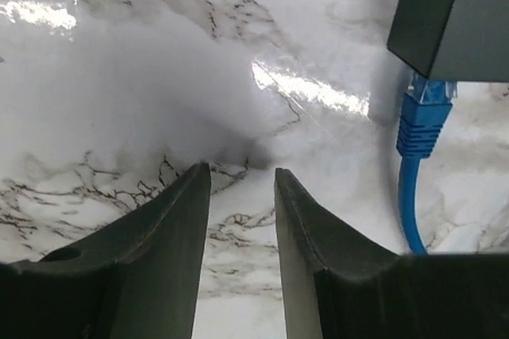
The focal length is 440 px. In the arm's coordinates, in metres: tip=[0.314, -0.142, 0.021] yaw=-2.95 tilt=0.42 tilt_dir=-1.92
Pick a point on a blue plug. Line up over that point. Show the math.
Blue plug: pixel (426, 112)
Going straight down, the gripper lands at: (230, 168)
Offset right in the image ≈ 0.060 m
Offset up in the image ≈ 0.025 m
Image right, in the arm's axes = (cos(yaw), sin(yaw)) = (cos(-2.95), sin(-2.95)) = (-0.982, -0.190)
Image up, in the arm's axes = (-sin(yaw), cos(yaw)) = (0.190, -0.982)
Move = offset right × image right + offset up × image up = 0.060 × (-0.982, -0.190) + 0.025 × (0.190, -0.982) = (-0.054, -0.036) m
Goal = tip + move = (0.314, -0.142) + (-0.054, -0.036) = (0.260, -0.178) m
Length of the move = √((-0.054)² + (-0.036)²) = 0.065 m
Already lined up (within 0.02 m)? 0.065 ≥ 0.02, so no
